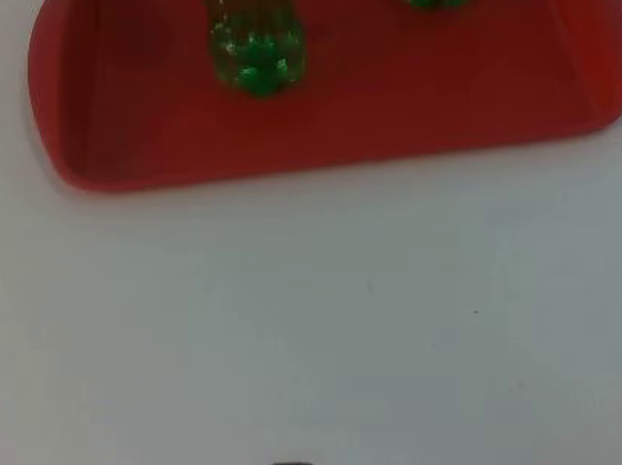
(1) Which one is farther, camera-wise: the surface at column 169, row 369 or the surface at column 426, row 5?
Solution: surface at column 426, row 5
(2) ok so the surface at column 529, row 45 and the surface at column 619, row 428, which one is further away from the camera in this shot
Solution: surface at column 529, row 45
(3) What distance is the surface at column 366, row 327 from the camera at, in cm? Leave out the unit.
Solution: 49.2
